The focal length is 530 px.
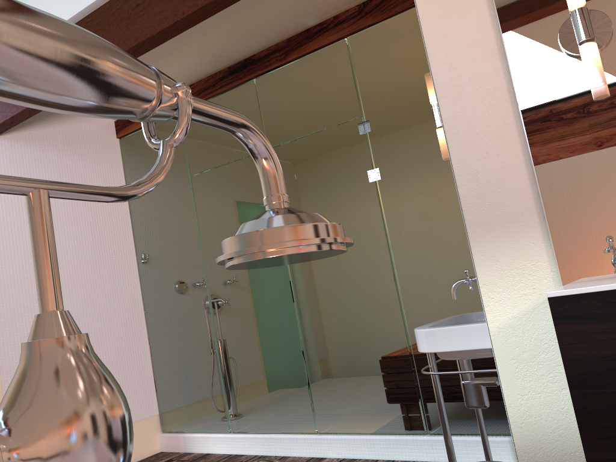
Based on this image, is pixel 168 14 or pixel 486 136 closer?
pixel 486 136

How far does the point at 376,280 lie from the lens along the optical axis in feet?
9.67

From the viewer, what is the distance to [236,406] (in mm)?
3520

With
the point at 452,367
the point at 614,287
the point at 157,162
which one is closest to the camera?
the point at 157,162

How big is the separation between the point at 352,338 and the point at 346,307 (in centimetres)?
18

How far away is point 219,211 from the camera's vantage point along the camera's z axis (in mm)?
3570

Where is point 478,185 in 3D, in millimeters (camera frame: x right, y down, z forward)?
(518, -203, 1618)

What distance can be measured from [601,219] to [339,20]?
7.15ft

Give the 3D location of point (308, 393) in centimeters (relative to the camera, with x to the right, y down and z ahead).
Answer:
(1, 85, 321)

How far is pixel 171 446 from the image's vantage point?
3.83 m

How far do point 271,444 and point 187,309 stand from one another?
109cm

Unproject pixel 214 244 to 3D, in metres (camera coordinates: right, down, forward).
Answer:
(-0.63, -0.05, 3.59)

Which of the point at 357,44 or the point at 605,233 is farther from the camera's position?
the point at 357,44

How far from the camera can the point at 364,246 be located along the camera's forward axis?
2983 mm

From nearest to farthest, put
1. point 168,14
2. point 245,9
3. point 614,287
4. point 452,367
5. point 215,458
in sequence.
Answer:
1. point 614,287
2. point 168,14
3. point 452,367
4. point 245,9
5. point 215,458

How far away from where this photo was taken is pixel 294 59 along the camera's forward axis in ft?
10.8

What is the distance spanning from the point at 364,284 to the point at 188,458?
1761mm

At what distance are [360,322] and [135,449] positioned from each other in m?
1.93

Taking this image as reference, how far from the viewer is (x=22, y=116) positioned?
121 inches

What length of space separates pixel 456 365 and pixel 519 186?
1.40 meters

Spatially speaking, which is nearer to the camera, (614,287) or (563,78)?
(614,287)

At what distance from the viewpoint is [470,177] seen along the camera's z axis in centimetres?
163

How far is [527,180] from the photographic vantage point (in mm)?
1543
